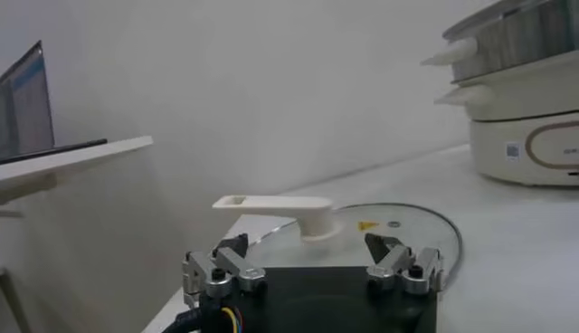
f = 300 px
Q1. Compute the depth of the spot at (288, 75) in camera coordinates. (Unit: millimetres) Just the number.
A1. 717

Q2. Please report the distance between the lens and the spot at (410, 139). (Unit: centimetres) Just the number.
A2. 70

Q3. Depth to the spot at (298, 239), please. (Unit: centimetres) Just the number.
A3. 43

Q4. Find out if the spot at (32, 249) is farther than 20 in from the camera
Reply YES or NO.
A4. YES

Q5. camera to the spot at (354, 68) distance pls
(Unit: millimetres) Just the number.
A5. 688

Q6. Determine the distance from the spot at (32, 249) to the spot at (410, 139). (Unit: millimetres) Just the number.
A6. 1217

